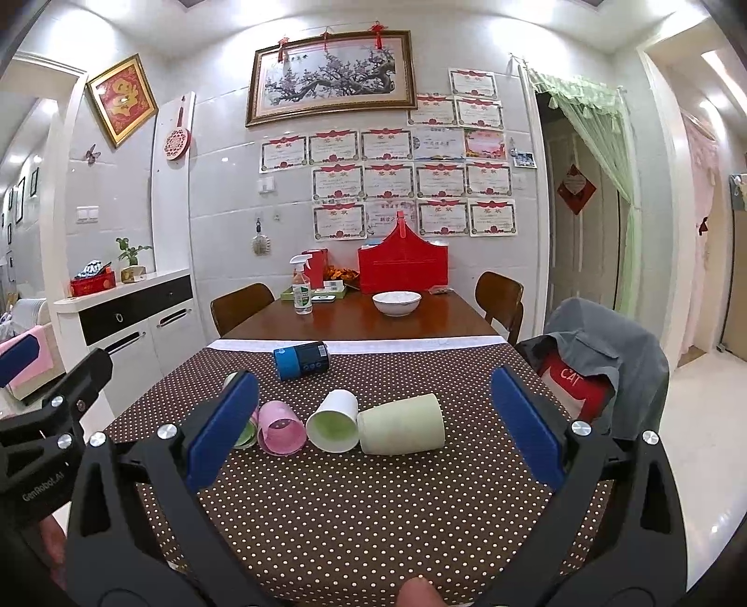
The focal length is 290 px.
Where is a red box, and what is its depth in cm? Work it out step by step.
Location: (402, 268)
Endpoints: (356, 253), (448, 251)
Size in pixels = √((448 − 356)² + (253 − 251)²) = 92 px
Physical size ≈ 42.4 cm
Distance = focal length × physical size ÷ size in pixels = 290 × 42.4 ÷ 92 = 133.7 cm
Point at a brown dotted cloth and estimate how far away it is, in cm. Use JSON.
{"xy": [373, 513], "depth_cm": 24.6}
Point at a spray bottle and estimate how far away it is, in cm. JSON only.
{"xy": [301, 291], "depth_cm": 103.2}
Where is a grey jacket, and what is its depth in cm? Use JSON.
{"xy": [607, 345], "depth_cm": 54.7}
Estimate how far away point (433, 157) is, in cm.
139.4
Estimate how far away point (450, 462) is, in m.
0.321
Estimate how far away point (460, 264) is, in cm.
150.0
